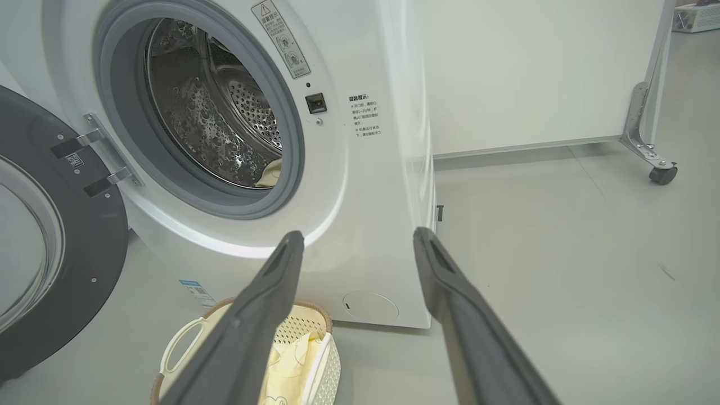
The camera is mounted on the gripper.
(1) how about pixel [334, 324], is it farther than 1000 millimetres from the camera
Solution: Nope
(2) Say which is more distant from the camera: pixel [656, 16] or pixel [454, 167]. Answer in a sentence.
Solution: Pixel [454, 167], it's more distant.
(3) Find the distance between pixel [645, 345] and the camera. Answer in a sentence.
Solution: I'd say 412 millimetres.
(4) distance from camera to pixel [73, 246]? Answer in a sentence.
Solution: I'd estimate 430 millimetres.
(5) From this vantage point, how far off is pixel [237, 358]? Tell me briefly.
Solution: About 60 millimetres from the camera.
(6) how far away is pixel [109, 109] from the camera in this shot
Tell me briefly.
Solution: Approximately 416 millimetres.
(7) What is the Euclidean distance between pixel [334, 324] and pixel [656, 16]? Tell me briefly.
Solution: Approximately 1015 millimetres.
